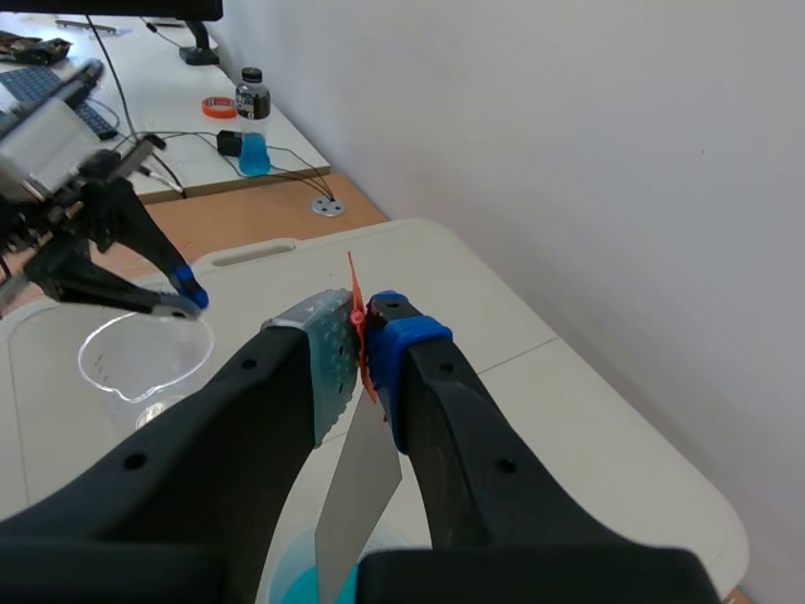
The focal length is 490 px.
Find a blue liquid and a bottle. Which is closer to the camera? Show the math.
Blue liquid: pixel (253, 160), depth ≈ 108.7 cm
Bottle: pixel (253, 97), depth ≈ 97.5 cm
Compare the depths: 97.5 < 108.7
Closer to the camera: bottle
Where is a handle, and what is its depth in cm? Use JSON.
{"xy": [258, 251], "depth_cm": 61.4}
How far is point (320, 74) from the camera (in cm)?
114.3
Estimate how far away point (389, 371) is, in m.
0.105
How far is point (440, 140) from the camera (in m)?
0.866
